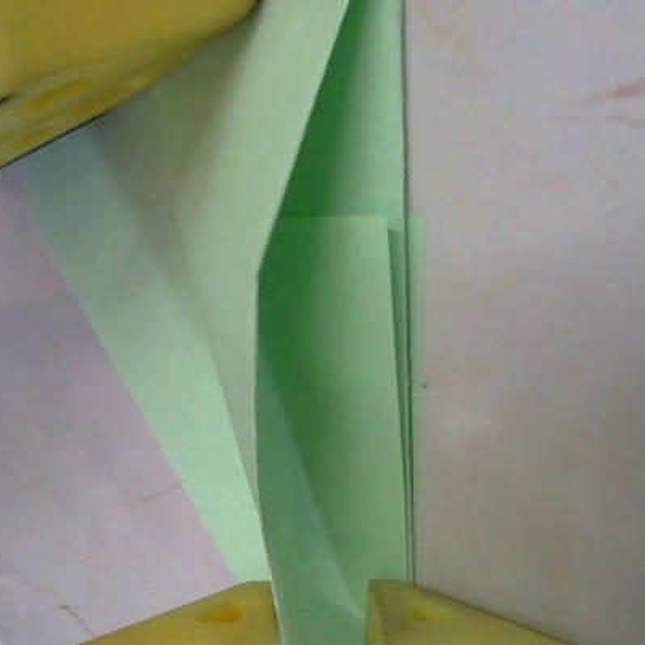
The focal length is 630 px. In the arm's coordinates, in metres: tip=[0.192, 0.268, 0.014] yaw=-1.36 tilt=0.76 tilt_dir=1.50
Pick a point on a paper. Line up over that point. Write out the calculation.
Paper: at (330, 404)
Going straight down, the gripper lands at: (329, 612)
Error right in the image: about -0.001 m
Error up in the image: about 0.032 m
Image right, in the arm's axes = (cos(yaw), sin(yaw)) = (cos(-1.36), sin(-1.36)) = (0.209, -0.978)
Image up, in the arm's axes = (-sin(yaw), cos(yaw)) = (0.978, 0.209)
Move = error right * image right + error up * image up = -0.001 * (0.209, -0.978) + 0.032 * (0.978, 0.209) = (0.031, 0.008) m
Goal = tip + move = (0.192, 0.268) + (0.031, 0.008) = (0.223, 0.276) m
Length of the move = sqrt(0.031^2 + 0.008^2) = 0.032 m
Lined up to begin with (within 0.02 m)? 0.032 >= 0.02, so no
